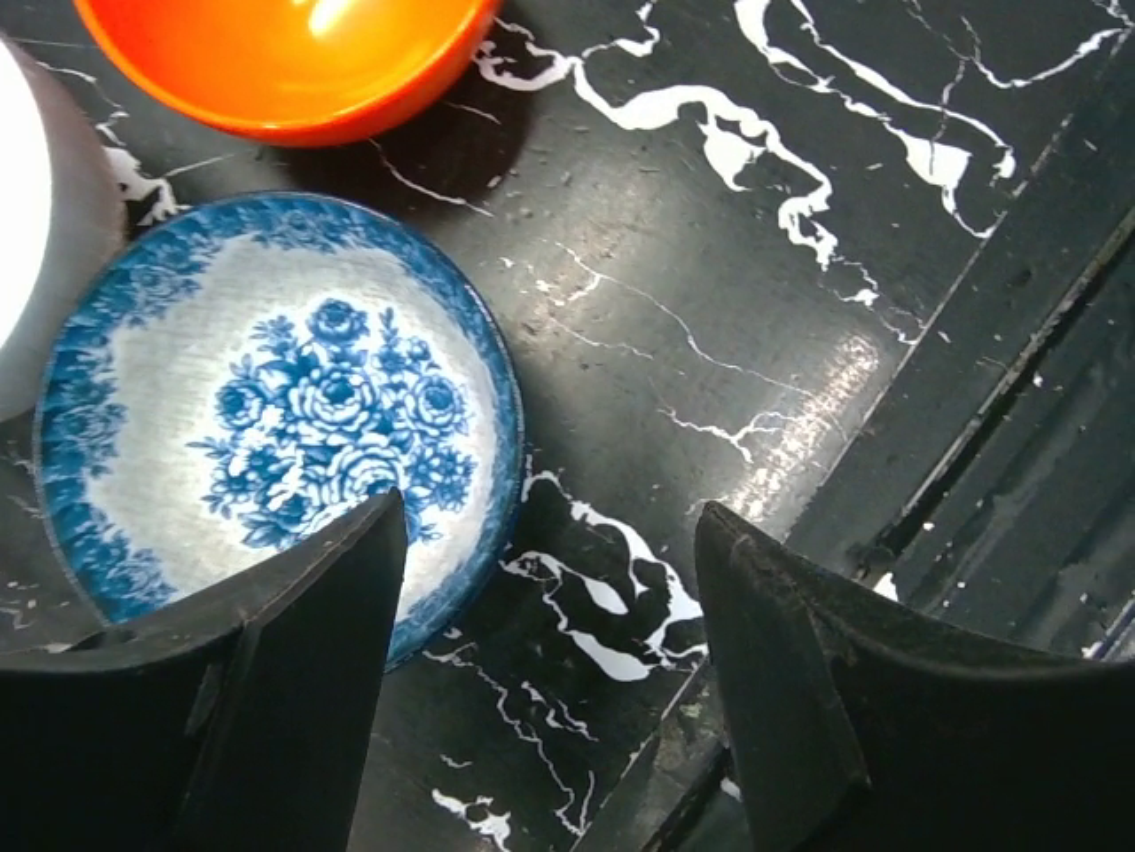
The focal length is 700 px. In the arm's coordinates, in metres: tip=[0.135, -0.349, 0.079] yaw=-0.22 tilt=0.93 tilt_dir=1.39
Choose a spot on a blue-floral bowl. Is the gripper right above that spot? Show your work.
Blue-floral bowl: at (281, 359)
Spot straight below the gripper: (560, 505)
Gap right in the image ≈ -0.081 m
Gap up in the image ≈ 0.042 m
Image right, in the arm's axes = (cos(yaw), sin(yaw)) = (cos(-0.22), sin(-0.22)) = (0.976, -0.218)
Image up, in the arm's axes = (-sin(yaw), cos(yaw)) = (0.218, 0.976)
Move = gap right × image right + gap up × image up = -0.081 × (0.976, -0.218) + 0.042 × (0.218, 0.976) = (-0.070, 0.059) m
Goal = tip + move = (0.135, -0.349) + (-0.070, 0.059) = (0.065, -0.290) m
Length of the move = √((-0.070)² + 0.059²) = 0.092 m
Lined up (within 0.02 m)? 0.092 ≥ 0.02, so no
